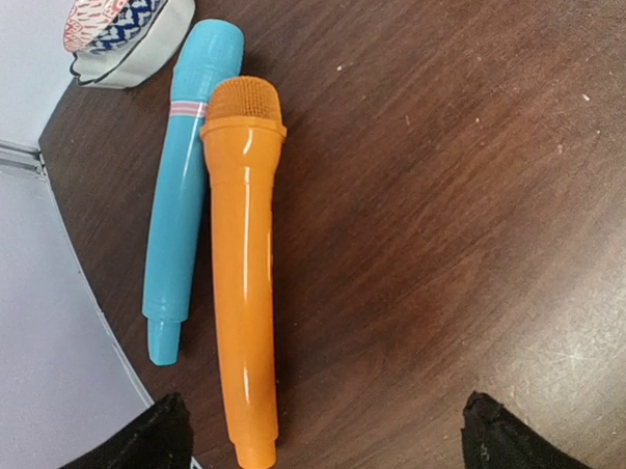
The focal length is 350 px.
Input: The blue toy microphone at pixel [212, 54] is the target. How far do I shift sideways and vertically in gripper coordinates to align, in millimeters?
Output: Left by 73mm, then up by 112mm
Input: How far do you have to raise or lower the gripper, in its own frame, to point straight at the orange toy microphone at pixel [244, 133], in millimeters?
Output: Up by 64mm
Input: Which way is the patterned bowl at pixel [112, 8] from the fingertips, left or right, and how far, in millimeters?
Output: Left by 215mm
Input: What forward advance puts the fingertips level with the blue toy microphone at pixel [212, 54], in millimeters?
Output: 159mm
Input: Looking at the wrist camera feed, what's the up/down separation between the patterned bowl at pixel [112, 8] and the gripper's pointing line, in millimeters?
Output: Up by 189mm
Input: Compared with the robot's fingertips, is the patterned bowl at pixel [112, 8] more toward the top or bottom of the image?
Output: Top
